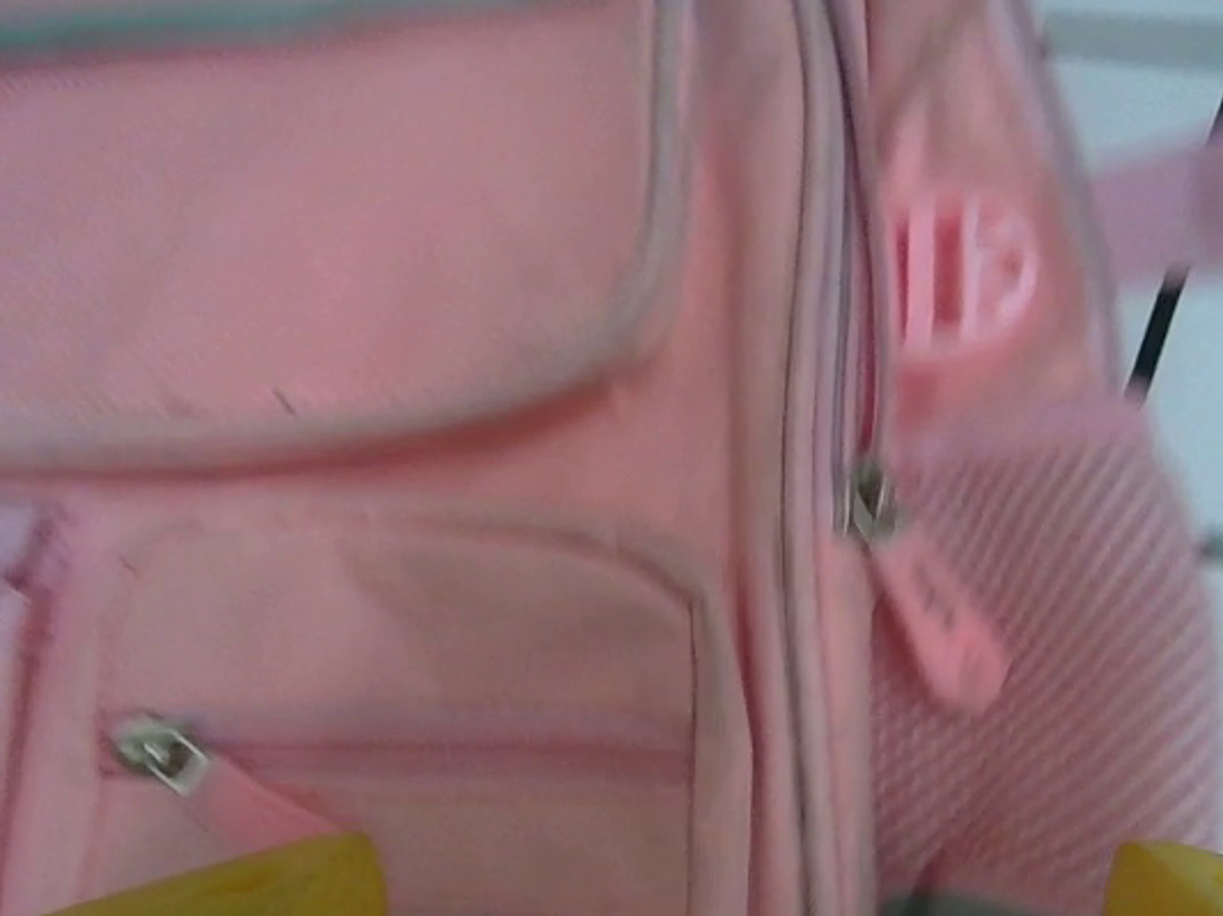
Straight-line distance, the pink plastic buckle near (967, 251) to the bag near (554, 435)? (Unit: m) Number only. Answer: 0.080
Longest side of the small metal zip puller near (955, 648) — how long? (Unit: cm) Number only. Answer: 4.2
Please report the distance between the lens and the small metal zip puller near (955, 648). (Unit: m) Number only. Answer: 0.142
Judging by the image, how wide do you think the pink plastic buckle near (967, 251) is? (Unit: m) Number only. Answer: 0.024
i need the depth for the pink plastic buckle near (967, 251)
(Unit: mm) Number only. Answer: 161
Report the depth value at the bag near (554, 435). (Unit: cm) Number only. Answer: 15.2
